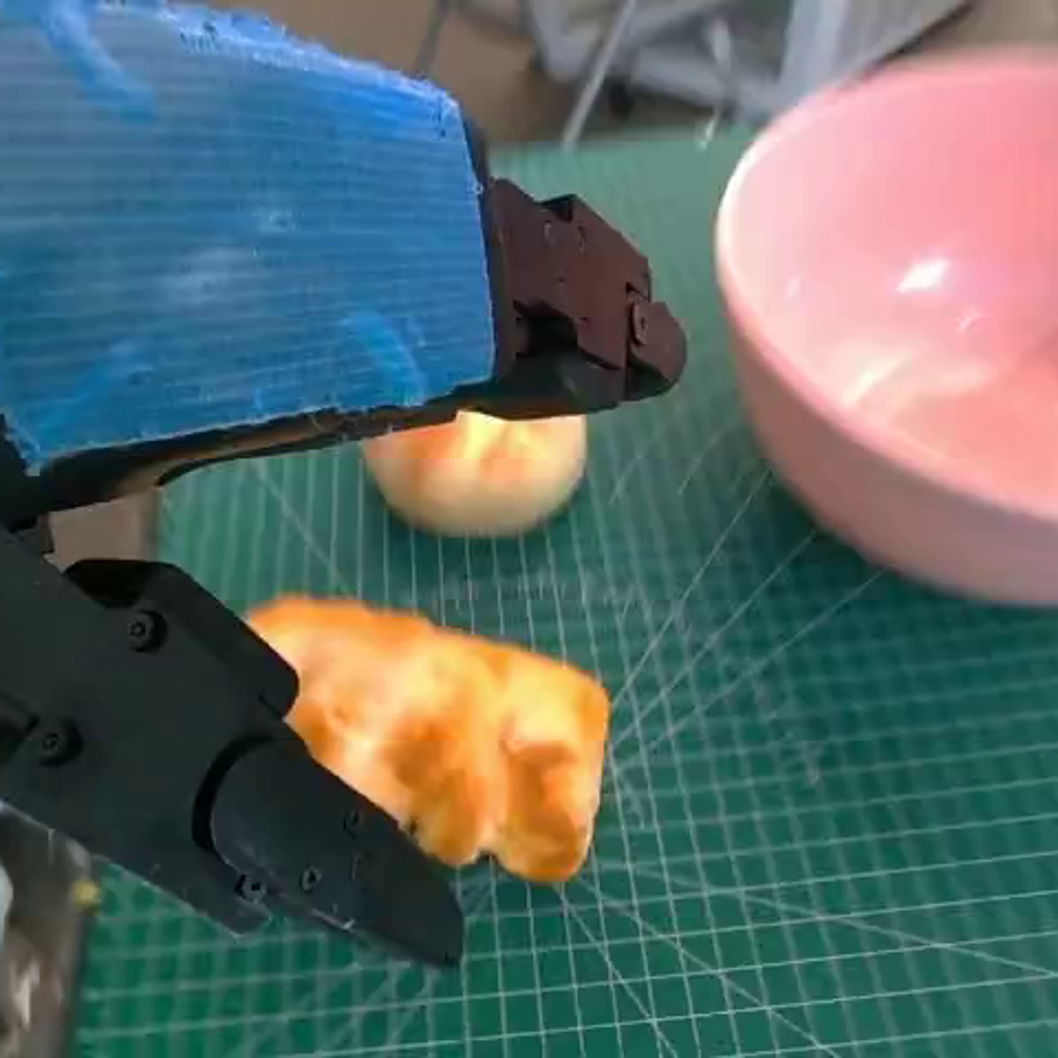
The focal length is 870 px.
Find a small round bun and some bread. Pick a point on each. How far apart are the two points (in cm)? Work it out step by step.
Small round bun: at (477, 474), depth ≈ 28.4 cm
Bread: at (470, 737), depth ≈ 21.3 cm
Difference in the image plane ≈ 6.9 cm
Depth difference = 28.4 − 21.3 = 7.1 cm
Distance = √(difference in the image plane² + depth difference²) = √(6.9² + 7.1²) = 9.9 cm
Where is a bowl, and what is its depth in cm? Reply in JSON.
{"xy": [962, 247], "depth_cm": 31.3}
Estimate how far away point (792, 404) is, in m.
0.222
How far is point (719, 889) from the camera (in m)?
0.241
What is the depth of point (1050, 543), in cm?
19.6
